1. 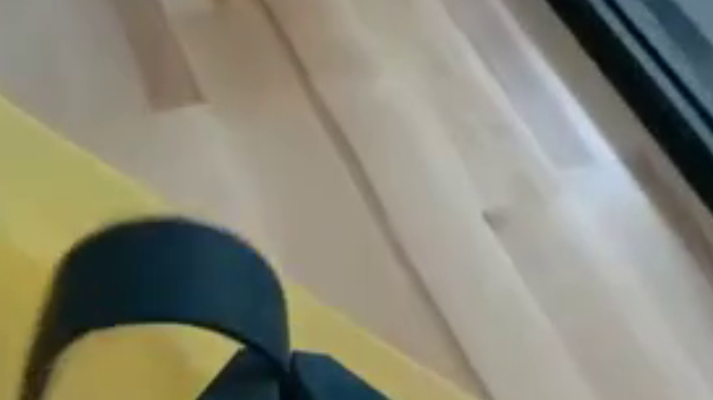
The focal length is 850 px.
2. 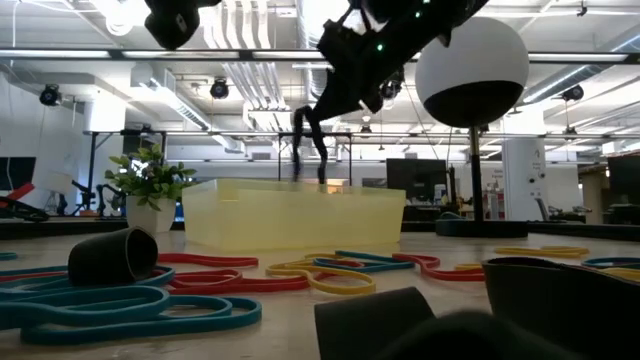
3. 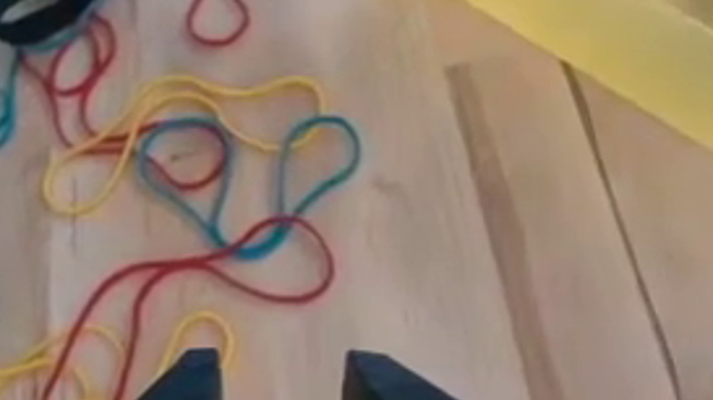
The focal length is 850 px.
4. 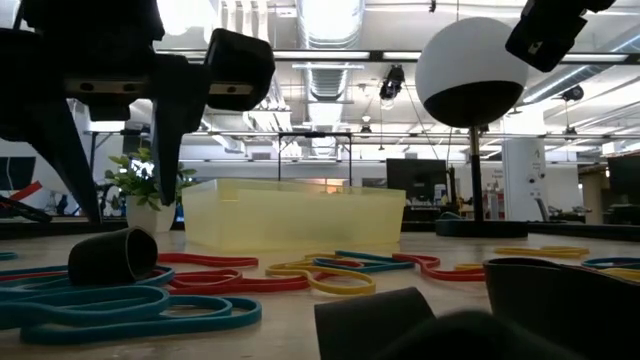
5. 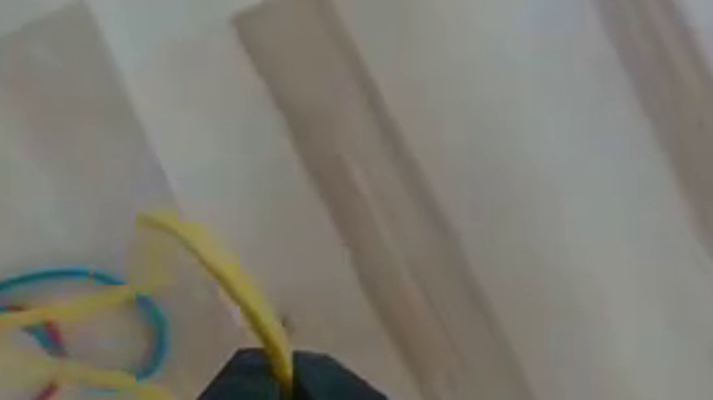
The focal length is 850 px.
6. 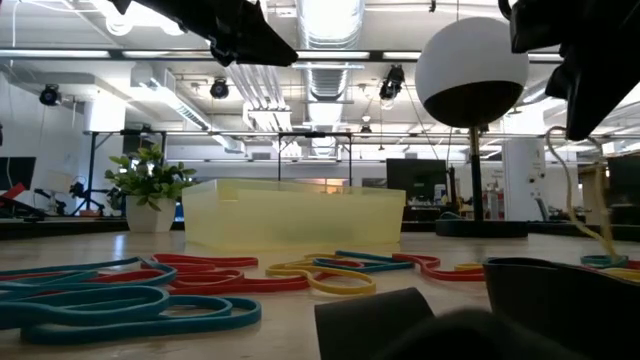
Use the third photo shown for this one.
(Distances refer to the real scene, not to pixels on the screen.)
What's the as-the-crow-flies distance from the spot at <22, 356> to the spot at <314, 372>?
Approximately 12.2 cm.
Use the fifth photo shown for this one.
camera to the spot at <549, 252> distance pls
Maybe 21.6 cm.
